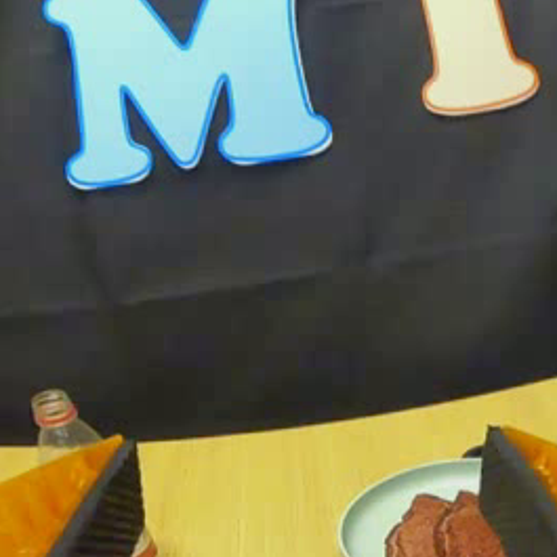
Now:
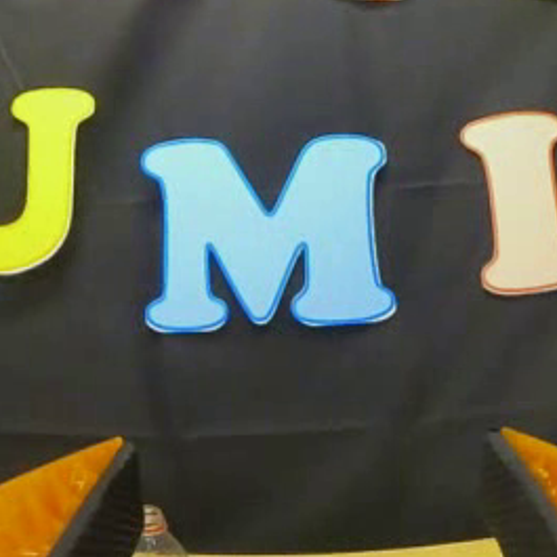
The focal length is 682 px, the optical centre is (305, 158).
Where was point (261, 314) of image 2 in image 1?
[188, 157]
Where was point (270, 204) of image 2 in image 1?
[184, 37]
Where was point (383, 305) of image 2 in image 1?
[318, 135]
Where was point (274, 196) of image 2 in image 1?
[188, 28]
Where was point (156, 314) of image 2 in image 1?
[77, 170]
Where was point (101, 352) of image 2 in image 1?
[27, 221]
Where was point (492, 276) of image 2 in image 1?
[435, 95]
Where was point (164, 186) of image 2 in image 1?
[71, 31]
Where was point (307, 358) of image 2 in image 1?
[244, 202]
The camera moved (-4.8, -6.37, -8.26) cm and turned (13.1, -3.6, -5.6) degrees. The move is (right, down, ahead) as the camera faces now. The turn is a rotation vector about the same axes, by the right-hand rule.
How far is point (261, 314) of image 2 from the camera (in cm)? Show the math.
Match in image 1: (188, 157)
Lens distortion: too large to triangulate
Estimated depth ≈ 97.3 cm
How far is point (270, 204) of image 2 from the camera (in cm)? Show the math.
Match in image 1: (184, 37)
Lens distortion: too large to triangulate
Estimated depth ≈ 101.9 cm
